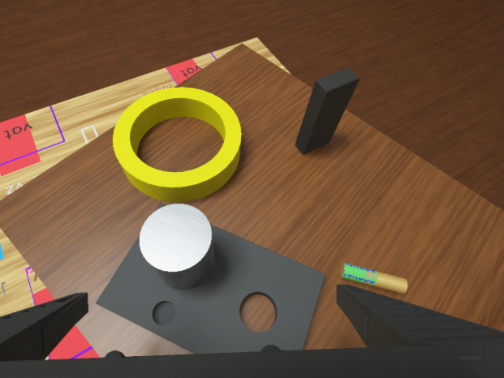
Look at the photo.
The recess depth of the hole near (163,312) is 0.5 cm.
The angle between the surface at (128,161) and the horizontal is 0 degrees.
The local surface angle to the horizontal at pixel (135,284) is 0 degrees.
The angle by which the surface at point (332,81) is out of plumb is 90 degrees.
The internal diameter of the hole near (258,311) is 2.4 cm.
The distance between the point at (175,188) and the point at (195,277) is 7.0 cm.
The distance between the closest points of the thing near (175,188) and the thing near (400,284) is 10.9 cm.
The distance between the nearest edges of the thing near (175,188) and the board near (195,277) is 0.6 cm.
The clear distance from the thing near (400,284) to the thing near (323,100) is 9.8 cm.
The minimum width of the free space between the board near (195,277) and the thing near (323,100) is 9.5 cm.
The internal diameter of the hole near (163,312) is 1.5 cm.
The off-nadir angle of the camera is 29 degrees.
